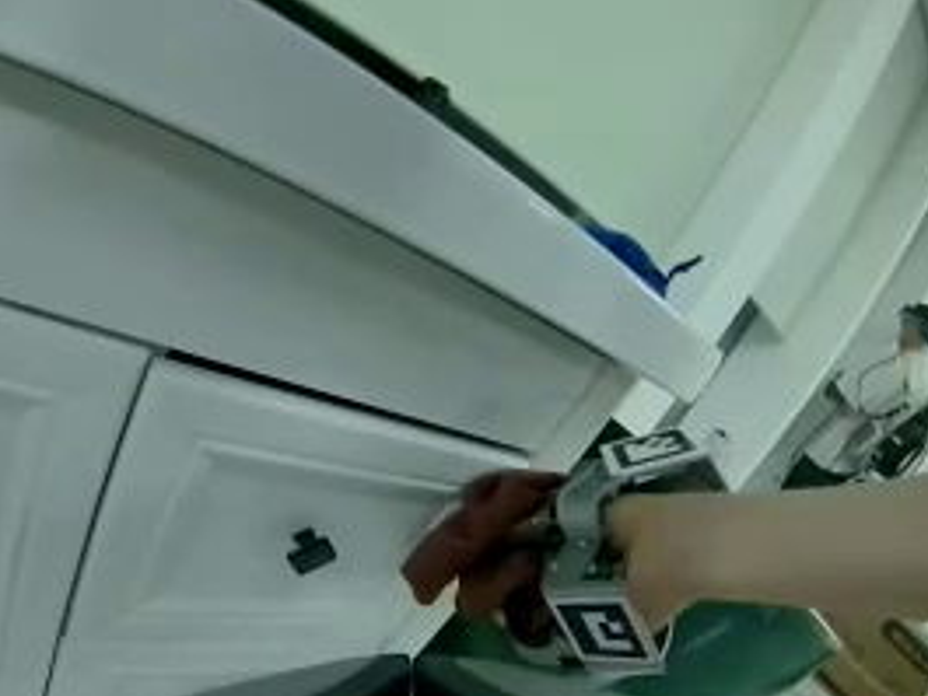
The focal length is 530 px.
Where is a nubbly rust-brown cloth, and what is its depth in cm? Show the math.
Location: (471, 554)
Endpoints: (476, 618), (489, 476)
Span in the image = √((489 − 476)² + (618 − 476)²) = 143 px
True span ≈ 10.6 cm
Distance = focal length × true span ÷ span in the image = 530 × 10.6 ÷ 143 = 39.3 cm
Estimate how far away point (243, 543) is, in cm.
32.2
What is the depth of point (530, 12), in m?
0.721
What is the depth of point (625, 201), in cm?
100.0
